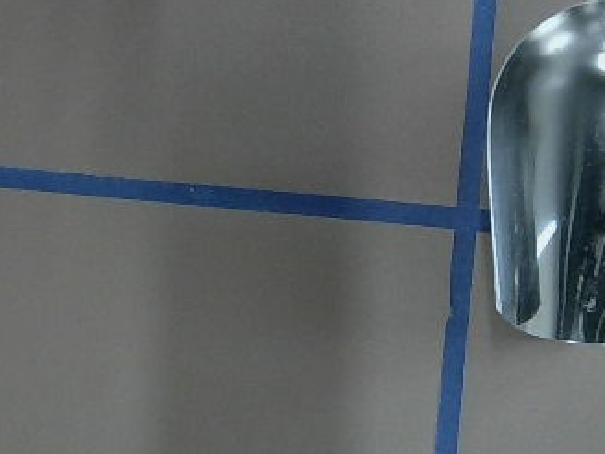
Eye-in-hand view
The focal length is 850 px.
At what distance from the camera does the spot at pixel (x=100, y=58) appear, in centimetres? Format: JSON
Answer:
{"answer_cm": 40.1}
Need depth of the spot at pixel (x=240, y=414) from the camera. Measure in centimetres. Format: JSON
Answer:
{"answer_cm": 39.9}
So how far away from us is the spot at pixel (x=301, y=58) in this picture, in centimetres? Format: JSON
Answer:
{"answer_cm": 38.7}
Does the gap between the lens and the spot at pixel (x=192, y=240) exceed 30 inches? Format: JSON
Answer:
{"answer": false}
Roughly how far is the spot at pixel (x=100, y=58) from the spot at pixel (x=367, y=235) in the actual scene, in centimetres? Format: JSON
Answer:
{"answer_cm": 15.0}
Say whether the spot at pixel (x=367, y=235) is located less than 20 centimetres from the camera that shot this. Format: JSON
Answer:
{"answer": false}
